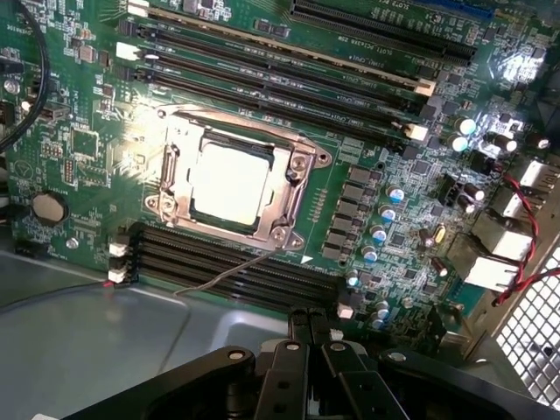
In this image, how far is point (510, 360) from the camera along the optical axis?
0.175 m

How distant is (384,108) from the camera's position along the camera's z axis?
18.1 cm

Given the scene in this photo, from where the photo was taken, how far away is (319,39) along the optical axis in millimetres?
172

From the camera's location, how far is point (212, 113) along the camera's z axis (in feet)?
0.626

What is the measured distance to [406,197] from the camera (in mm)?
200

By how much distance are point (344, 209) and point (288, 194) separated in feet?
0.110

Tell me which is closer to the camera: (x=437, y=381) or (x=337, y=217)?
(x=437, y=381)

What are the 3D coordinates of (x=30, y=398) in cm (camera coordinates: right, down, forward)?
(-11.6, 8.6, 15.8)

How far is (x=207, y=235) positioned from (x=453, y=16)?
18.0 centimetres

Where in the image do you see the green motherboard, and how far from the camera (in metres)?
[79, 150], 0.209 metres

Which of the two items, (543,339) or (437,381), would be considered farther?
(543,339)

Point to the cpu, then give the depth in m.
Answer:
(231, 182), 0.199 m

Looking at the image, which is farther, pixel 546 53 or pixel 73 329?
pixel 73 329

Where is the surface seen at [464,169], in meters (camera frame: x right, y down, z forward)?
(0.103, -0.025, 0.191)

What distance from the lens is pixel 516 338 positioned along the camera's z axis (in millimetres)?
174

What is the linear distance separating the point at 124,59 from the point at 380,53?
0.135 meters

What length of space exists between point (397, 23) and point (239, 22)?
0.256 feet

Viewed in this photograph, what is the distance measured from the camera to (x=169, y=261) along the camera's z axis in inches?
9.04

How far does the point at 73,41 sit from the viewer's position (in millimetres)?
183
